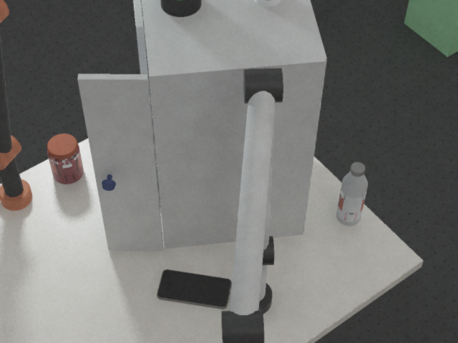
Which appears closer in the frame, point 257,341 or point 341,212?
point 257,341

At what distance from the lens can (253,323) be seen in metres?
1.28

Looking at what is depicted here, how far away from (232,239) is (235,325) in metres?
0.66

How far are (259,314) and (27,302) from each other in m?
0.72

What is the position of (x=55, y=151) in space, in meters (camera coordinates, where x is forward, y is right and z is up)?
(1.961, -0.390, 0.044)

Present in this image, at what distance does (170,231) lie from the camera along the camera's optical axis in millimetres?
1878

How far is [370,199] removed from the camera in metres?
2.90

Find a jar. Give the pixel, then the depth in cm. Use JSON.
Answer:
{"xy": [65, 158], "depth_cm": 196.5}

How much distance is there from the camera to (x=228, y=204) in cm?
182.8

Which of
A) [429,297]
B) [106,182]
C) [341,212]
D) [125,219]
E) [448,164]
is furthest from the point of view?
[448,164]

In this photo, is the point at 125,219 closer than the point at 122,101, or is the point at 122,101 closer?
the point at 122,101

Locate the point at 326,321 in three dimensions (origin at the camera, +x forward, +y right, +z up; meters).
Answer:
(1.819, 0.204, -0.312)

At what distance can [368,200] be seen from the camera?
114.07 inches

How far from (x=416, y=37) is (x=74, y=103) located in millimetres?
1337

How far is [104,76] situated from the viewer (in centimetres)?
150.7

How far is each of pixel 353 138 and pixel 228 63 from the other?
159.7cm

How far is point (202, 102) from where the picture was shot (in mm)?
1576

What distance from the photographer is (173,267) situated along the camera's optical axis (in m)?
1.90
